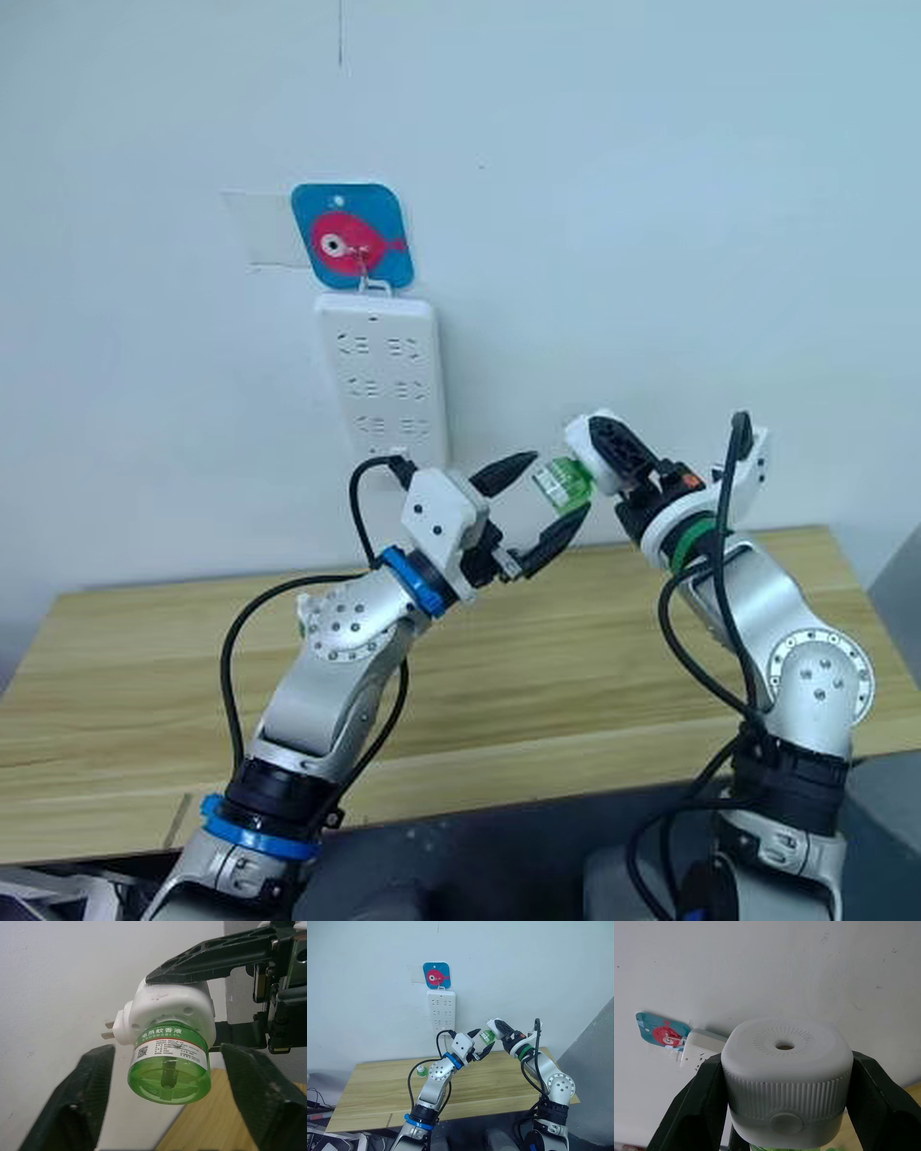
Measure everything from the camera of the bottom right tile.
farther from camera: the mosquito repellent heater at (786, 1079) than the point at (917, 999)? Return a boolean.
False
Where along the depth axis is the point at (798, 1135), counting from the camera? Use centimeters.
7.6 centimeters.
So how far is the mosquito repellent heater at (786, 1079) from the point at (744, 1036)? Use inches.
1.3 inches.
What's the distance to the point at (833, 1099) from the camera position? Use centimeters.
7.0 centimeters.
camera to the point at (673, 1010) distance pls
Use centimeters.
26.7 centimeters.
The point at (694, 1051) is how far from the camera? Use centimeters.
25.1 centimeters.
